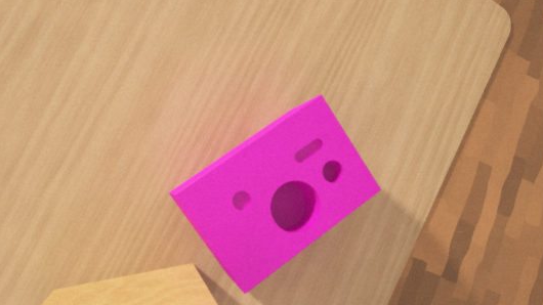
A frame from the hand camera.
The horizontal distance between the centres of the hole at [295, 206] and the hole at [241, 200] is 3 cm.
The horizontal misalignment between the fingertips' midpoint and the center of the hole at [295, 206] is 6 cm.
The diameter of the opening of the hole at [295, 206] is 3 cm.
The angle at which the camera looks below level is 75 degrees.
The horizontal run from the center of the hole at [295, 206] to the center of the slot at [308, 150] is 3 cm.
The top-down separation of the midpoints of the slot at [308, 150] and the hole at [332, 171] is 2 cm.
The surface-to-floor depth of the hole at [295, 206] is 3 cm.
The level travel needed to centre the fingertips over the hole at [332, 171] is 9 cm.
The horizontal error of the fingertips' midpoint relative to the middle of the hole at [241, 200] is 4 cm.
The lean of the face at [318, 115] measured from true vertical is 90 degrees.
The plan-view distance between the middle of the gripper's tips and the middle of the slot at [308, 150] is 9 cm.
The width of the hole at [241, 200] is 1 cm.
